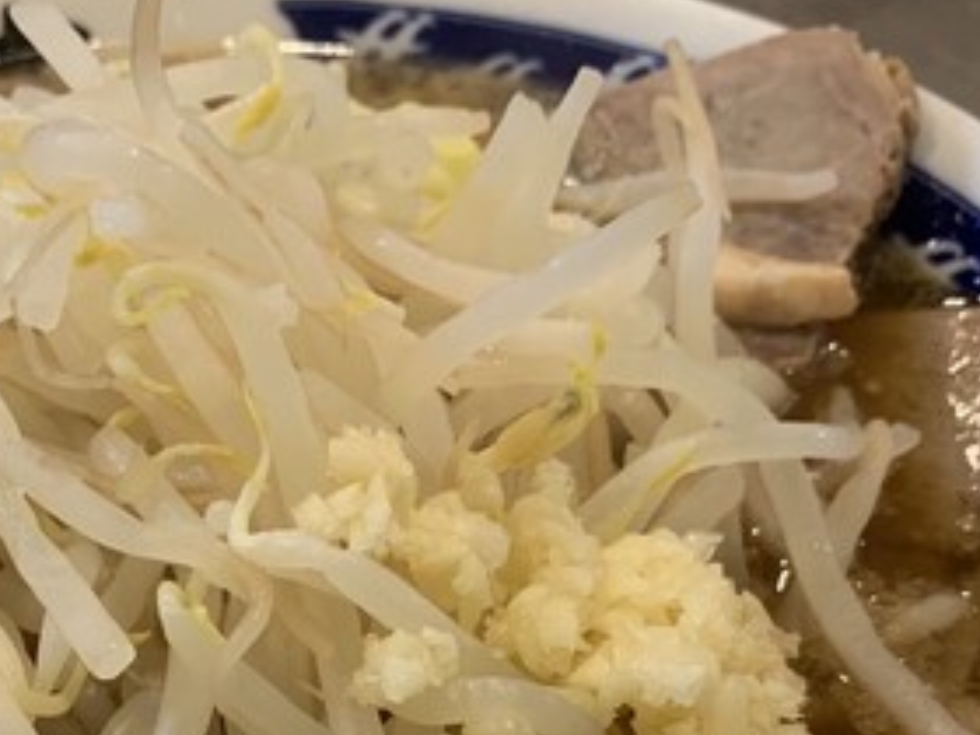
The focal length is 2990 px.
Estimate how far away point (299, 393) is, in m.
0.291
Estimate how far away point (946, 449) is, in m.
0.348
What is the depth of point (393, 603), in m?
0.281
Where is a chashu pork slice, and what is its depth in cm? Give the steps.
Pixel: (782, 134)
Endpoints: (659, 75), (866, 239)
Size in the image = sqrt((866 - 659)^2 + (239 - 75)^2) = 264 px
Actual size: about 3.2 cm
Depth = focal length * actual size / size in the image = 2990 * 3.2 / 264 = 36.2 cm
